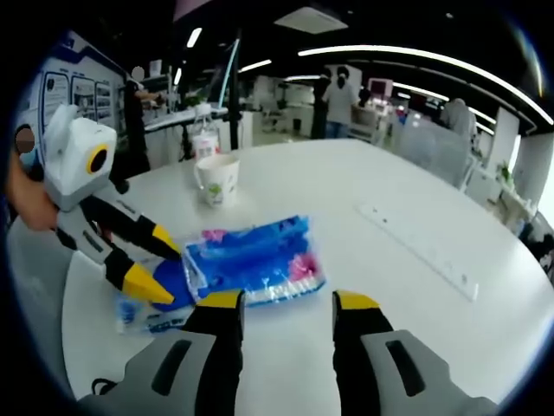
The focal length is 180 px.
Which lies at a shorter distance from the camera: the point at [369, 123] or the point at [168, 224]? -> Measured from the camera, the closer of the point at [369, 123] and the point at [168, 224] is the point at [168, 224].
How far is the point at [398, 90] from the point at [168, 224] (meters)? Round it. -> Between the point at [398, 90] and the point at [168, 224], the distance is 5.90 metres.
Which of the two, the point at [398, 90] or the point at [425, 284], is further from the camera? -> When the point at [398, 90] and the point at [425, 284] are compared by camera distance, the farther is the point at [398, 90].
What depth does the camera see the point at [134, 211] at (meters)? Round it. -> The camera sees the point at [134, 211] at a depth of 0.15 metres.
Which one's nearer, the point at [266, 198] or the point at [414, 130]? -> Looking at the point at [266, 198] and the point at [414, 130], what sits nearer the lens is the point at [266, 198].
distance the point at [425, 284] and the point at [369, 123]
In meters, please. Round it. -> The real-world distance between the point at [425, 284] and the point at [369, 123] is approximately 2.85 metres.
